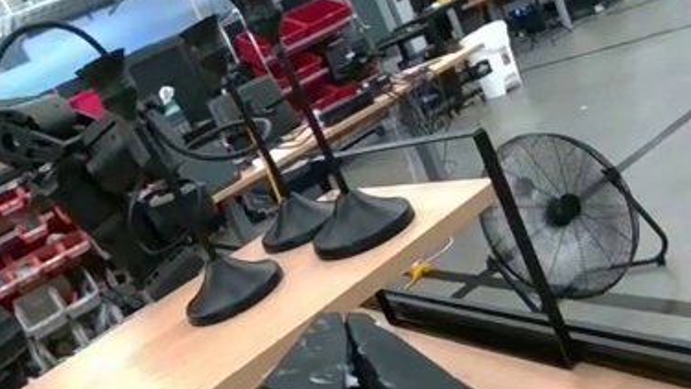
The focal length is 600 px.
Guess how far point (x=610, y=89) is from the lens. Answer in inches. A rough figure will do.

162 in.

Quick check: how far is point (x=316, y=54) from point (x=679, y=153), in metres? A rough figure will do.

2.89 m.

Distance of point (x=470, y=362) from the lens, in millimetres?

471 mm.

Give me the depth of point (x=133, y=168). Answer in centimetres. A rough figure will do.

49 cm.

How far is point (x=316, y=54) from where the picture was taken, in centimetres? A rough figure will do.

495 cm.

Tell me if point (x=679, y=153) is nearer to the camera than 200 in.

Yes.

